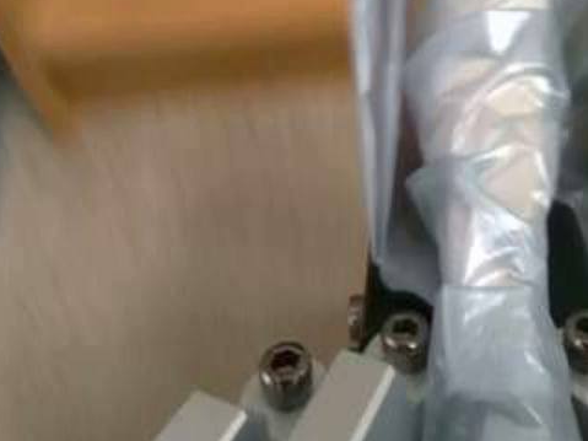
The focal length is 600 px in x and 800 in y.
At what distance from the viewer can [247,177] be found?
1.342 feet

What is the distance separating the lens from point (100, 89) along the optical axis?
39.2 cm

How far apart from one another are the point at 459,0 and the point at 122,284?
1.020 ft

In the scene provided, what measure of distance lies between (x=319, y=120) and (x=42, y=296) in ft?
0.619

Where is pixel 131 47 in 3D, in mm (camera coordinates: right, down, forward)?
(-93, -77, 373)

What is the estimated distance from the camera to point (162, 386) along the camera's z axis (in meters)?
0.366

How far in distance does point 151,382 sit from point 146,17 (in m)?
0.160

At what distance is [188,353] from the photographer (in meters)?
0.373

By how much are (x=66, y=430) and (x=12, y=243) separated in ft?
0.325

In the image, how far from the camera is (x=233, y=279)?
1.274 ft

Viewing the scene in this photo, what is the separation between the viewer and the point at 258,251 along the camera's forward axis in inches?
15.56

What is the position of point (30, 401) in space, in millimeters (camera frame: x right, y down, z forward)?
(-142, 74, 367)

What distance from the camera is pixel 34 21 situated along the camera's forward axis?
0.351 meters

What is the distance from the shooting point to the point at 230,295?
385mm

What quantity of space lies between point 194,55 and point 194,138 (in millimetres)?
52

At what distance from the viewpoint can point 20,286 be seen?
39.3cm

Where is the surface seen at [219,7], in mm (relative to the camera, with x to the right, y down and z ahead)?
(-44, -98, 377)
